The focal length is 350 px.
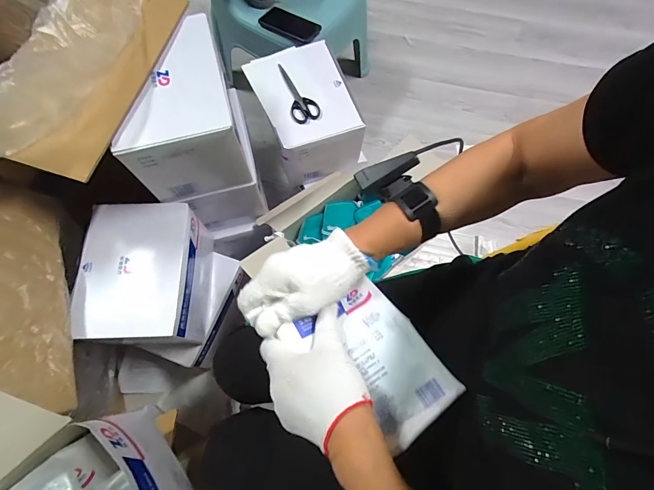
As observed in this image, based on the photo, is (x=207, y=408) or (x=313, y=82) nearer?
(x=313, y=82)

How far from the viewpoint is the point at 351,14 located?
1.126 metres

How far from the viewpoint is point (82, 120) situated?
550 millimetres

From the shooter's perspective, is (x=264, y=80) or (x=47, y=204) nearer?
(x=47, y=204)

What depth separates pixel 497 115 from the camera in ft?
4.221

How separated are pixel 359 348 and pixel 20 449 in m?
0.393

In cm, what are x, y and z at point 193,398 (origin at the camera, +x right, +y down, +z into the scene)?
(-35.0, 40.4, 93.1)

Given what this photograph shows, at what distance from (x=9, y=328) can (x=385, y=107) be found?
122.2cm

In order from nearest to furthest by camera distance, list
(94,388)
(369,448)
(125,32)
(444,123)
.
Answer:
(369,448) < (125,32) < (94,388) < (444,123)

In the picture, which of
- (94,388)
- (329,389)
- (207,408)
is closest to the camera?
(329,389)

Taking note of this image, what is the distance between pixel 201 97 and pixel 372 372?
558 millimetres

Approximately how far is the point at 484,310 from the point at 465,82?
1.314 meters

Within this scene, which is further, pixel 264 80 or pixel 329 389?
pixel 264 80

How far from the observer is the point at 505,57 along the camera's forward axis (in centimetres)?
144.7

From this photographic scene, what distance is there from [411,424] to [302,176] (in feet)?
2.229

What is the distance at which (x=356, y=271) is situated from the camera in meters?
0.361

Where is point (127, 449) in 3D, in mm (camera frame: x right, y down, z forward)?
(-244, 251, 434)

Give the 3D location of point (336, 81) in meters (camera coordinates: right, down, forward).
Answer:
(0.023, -0.394, 0.851)

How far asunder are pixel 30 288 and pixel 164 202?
0.854 ft

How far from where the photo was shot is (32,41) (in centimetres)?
58.6

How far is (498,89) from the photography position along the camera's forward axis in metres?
1.393

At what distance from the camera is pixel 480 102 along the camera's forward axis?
1.341 meters

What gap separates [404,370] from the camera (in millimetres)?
351
